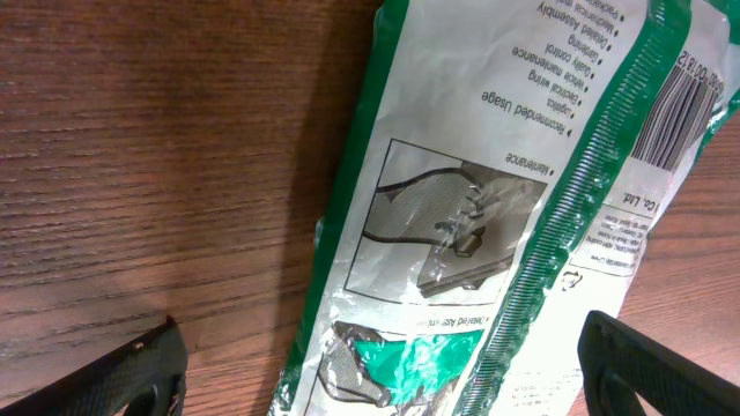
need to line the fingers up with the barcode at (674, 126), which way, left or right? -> right
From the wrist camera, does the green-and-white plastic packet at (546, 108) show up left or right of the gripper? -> right
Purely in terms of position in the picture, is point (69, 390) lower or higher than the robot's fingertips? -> lower
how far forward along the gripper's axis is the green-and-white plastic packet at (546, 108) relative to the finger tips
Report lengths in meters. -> 0.023
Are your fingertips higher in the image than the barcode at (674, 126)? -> no
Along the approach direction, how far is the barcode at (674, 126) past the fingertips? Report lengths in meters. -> 0.043
